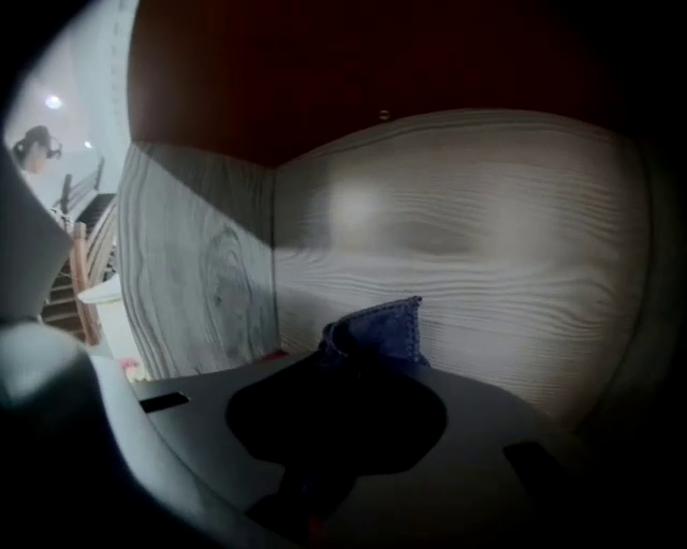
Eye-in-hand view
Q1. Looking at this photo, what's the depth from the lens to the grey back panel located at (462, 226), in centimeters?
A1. 7.1 cm.

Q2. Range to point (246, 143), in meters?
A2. 0.096 m.

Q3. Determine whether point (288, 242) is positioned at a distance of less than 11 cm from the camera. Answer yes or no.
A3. No.

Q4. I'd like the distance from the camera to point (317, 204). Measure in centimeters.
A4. 12.3 cm.

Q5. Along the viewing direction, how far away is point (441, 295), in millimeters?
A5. 81 mm.

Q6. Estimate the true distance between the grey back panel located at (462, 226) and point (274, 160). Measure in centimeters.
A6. 16.3 cm.

